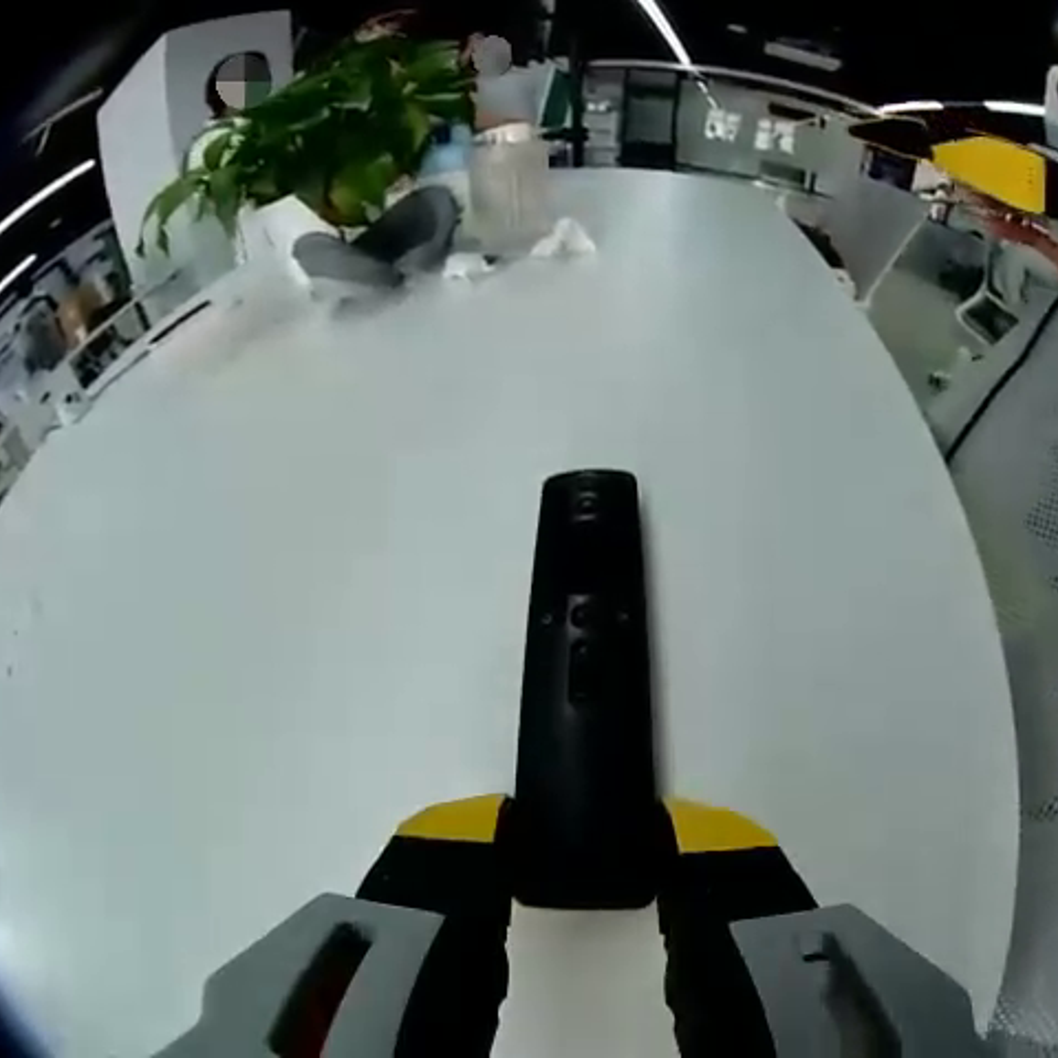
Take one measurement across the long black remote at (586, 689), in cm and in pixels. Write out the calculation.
True span ≈ 3.4 cm
Edge pixels: (523, 689), (649, 689)
Span in the image = 649 − 523 = 126 px
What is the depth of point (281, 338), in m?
0.313
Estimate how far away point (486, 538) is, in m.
0.177
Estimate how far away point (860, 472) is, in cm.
20.3
